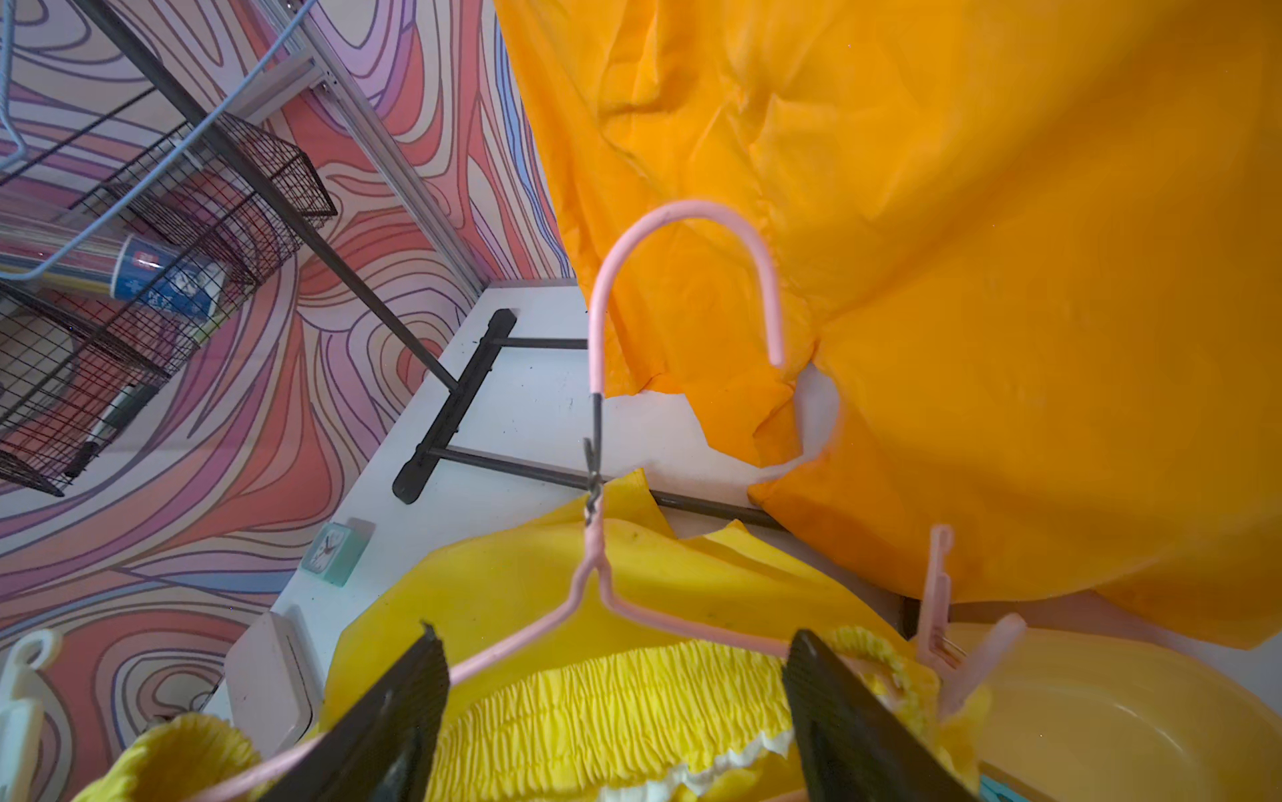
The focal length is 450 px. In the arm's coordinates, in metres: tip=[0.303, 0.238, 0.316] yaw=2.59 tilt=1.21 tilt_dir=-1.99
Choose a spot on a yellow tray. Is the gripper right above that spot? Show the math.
Yellow tray: at (1110, 728)
Spot straight below the gripper: (771, 776)
Error right in the picture ≈ 0.197 m
Error up in the picture ≈ 0.017 m
Picture right, in the arm's axes = (cos(yaw), sin(yaw)) = (cos(2.59), sin(2.59)) = (-0.852, 0.524)
Picture up, in the arm's axes = (-sin(yaw), cos(yaw)) = (-0.524, -0.852)
Move = error right × picture right + error up × picture up = 0.197 × (-0.852, 0.524) + 0.017 × (-0.524, -0.852) = (-0.177, 0.089) m
Goal = tip + move = (0.303, 0.238) + (-0.177, 0.089) = (0.126, 0.327) m
Distance to move = √((-0.177)² + 0.089²) = 0.198 m
Lined up (within 0.02 m)? 0.198 ≥ 0.02, so no
